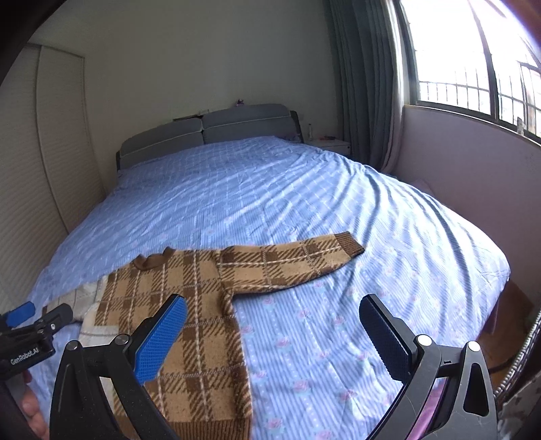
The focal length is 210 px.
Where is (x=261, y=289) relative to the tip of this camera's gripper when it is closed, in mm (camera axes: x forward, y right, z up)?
(245, -23, -69)

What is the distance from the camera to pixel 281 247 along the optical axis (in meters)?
0.49

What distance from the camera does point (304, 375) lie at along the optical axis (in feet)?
0.81

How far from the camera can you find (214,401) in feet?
0.72

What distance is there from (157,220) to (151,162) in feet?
4.02

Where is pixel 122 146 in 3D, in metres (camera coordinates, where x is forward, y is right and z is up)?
(1.587, -1.546, 0.883)

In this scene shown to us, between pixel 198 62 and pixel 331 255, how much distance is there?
2368 mm

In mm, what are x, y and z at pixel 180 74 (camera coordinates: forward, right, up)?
(1584, -987, 1672)

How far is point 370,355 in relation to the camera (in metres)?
0.25

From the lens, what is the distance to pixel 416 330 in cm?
26.9

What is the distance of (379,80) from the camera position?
1265mm

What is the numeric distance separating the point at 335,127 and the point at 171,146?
187.8cm

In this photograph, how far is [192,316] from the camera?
34.3 cm

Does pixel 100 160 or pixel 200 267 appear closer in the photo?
pixel 200 267

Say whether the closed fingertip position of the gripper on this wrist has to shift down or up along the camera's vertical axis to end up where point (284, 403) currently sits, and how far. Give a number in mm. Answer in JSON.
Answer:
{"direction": "down", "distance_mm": 194}

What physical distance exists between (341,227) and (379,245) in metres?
0.11

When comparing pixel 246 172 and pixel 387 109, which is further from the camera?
pixel 387 109

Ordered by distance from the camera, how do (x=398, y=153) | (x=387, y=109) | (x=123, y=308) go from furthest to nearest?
(x=398, y=153), (x=387, y=109), (x=123, y=308)

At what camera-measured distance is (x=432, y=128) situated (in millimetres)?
1057

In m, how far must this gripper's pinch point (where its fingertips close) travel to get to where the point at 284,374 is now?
0.21

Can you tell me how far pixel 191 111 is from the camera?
71.35 inches

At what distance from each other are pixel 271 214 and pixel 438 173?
139.3 cm

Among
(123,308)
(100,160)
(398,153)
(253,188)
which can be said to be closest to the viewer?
(123,308)

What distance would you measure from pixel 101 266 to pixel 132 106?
2.09 m

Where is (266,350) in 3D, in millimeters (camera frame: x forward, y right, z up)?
(297, -12, -189)

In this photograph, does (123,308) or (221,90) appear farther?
(221,90)

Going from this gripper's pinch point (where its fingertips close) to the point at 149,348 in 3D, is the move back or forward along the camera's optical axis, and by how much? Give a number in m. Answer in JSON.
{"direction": "back", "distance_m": 0.063}
